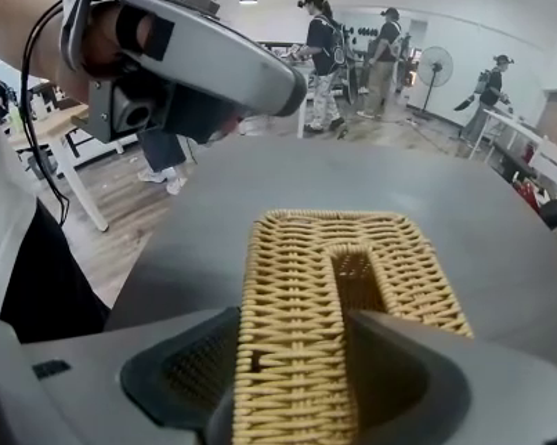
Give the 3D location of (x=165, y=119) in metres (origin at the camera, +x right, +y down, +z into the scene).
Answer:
(-0.087, -0.076, 0.138)

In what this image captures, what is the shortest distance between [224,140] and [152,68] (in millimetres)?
425

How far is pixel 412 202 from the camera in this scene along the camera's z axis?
0.324 m

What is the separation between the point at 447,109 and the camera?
10.907 feet

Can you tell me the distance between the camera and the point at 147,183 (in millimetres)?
1724

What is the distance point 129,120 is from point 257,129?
275.0 centimetres

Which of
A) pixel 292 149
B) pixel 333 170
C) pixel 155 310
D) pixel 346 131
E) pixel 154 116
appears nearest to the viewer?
pixel 154 116

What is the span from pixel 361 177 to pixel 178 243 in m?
0.330

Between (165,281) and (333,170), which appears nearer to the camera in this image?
(165,281)

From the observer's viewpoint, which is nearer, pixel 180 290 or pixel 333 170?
pixel 180 290

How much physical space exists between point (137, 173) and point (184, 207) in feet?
6.672

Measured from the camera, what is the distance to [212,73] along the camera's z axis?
0.078 metres

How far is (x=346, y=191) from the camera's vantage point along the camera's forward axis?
0.342 m

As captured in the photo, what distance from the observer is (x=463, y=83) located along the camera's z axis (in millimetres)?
2770

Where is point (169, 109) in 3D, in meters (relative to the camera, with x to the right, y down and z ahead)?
(-0.081, -0.081, 0.132)

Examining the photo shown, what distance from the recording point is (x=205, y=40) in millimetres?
68

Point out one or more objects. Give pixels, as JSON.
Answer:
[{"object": "wicker box", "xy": [299, 303]}]

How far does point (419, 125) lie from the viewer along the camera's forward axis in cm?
314.5
